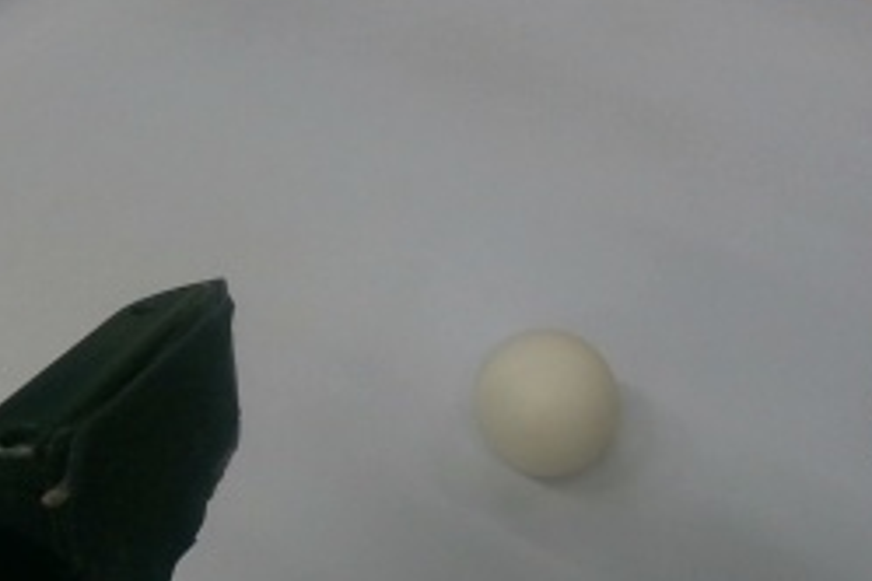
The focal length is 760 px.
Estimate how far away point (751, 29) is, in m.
0.366
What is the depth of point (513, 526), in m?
0.214
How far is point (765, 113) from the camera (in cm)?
32.4
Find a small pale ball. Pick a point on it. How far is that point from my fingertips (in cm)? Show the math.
Where the fingertips would meet: pixel (542, 323), depth ≈ 11.2 cm
Small pale ball: pixel (548, 386), depth ≈ 20.0 cm
Ahead = object depth - fingertip depth = 20.0 - 11.2 = 8.8 cm
Right of the fingertips ≈ 0.8 cm
Down from the fingertips ≈ 2.2 cm
Distance = √(ahead² + right² + down²) = √(8.8² + 0.8² + 2.2²) = 9.1 cm
